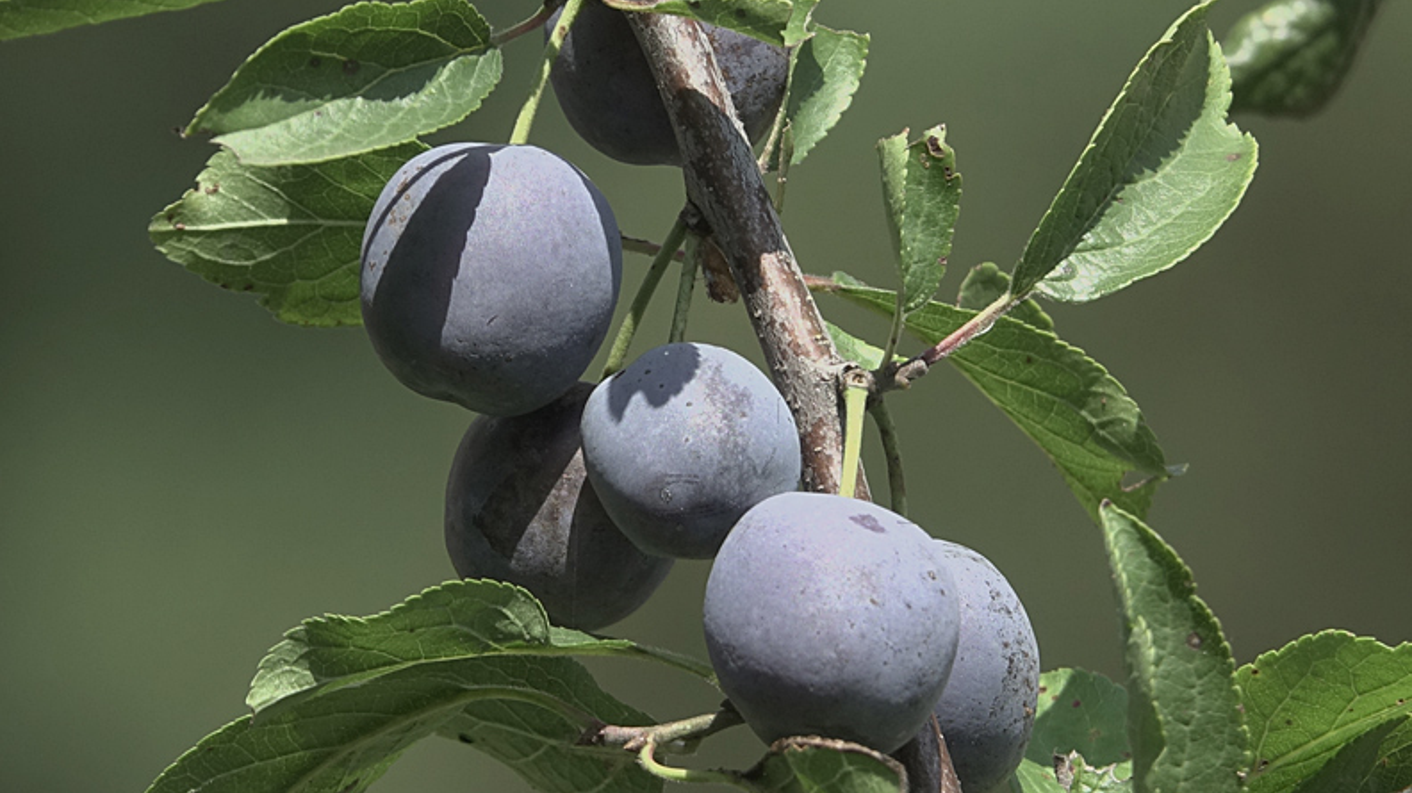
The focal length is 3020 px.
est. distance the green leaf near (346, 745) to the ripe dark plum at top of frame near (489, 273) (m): 0.047
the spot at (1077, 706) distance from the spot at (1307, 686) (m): 0.042
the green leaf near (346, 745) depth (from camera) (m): 0.285
